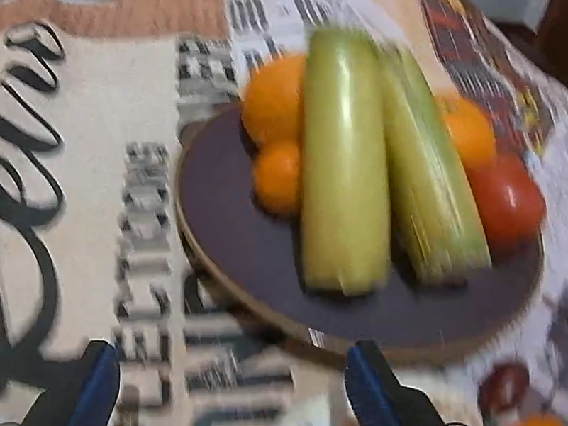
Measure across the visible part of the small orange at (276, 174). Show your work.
True span ≈ 3.4 cm
Edge pixels: (276, 141), (276, 215)
Apparent span = 215 − 141 = 74 px
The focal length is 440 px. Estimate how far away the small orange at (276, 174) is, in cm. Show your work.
Depth = focal length × true span ÷ apparent span = 440 × 3.4 ÷ 74 = 20.2 cm
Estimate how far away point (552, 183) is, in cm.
23.8
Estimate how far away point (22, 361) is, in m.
0.159
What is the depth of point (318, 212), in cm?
16.2
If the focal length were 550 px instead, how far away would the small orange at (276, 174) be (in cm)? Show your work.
Depth = focal length × true span ÷ apparent span = 550 × 3.4 ÷ 74 = 25.3 cm
